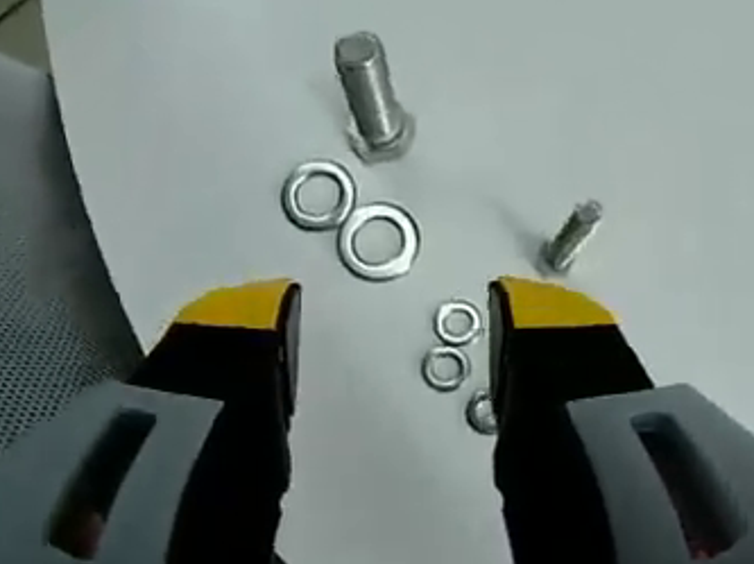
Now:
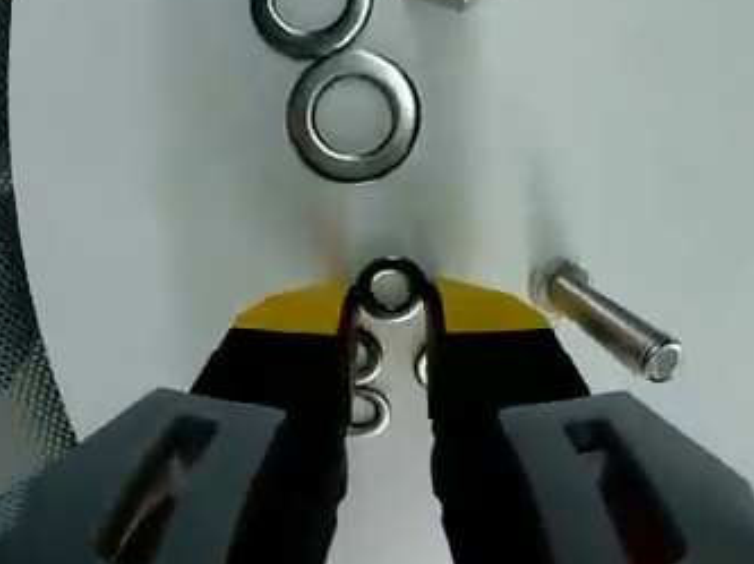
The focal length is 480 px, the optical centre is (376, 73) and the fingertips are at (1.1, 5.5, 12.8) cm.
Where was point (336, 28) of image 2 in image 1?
[340, 204]
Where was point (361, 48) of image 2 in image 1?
[360, 206]
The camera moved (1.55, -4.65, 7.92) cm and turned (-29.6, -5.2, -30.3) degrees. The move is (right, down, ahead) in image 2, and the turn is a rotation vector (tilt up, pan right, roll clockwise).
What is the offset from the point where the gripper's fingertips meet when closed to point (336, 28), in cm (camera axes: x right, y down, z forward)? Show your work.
Match in image 1: (340, 204)
Lens distortion: small
Corrected for the turn = (340, 204) rotated by (29.6, 5.2, 30.3) degrees = (387, -63)
Parallax in y = -63 − 28 = -91 px
Pixels from centre = -63 − 73 = -136 px
Depth = (focal length × move down − pixels from centre × move ahead) ÷ parallax = (480 × (-4.65) − (-136) × 7.92) ÷ (-91) = (-2232 − (-1077.12)) ÷ (-91) = -1154.88 ÷ (-91) = 12.7 cm
Right of the camera = (x − centre x) × depth ÷ focal length = (336 − 376) × 12.7 ÷ 480 = -1.1 cm
Down from the camera = (y − centre y) × depth ÷ focal length = (28 − 73) × 12.7 ÷ 480 = -1.2 cm
From the fingertips = (right, down, depth) − fingertips = (-1.1, -1.2, 12.7) − (1.1, 5.5, 12.8) = (-2.2, -6.7, -0.1) cm
Between the fingers? no
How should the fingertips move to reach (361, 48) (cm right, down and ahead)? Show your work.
Match in image 1: (360, 206)
Lens distortion: small
Corrected for the turn = (360, 206) rotated by (29.6, 5.2, 30.3) degrees = (403, -51)
Parallax in y = -51 − 48 = -99 px
Pixels from centre = -51 − 73 = -124 px
Depth = (focal length × move down − pixels from centre × move ahead) ÷ parallax = (480 × (-4.65) − (-124) × 7.92) ÷ (-99) = (-2232 − (-982.08)) ÷ (-99) = -1249.92 ÷ (-99) = 12.6 cm
Right of the camera = (x − centre x) × depth ÷ focal length = (361 − 376) × 12.6 ÷ 480 = -0.4 cm
Down from the camera = (y − centre y) × depth ÷ focal length = (48 − 73) × 12.6 ÷ 480 = -0.7 cm
From the fingertips = (right, down, depth) − fingertips = (-0.4, -0.7, 12.6) − (1.1, 5.5, 12.8) = (-1.5, -6.2, -0.2) cm
Between the fingers? no
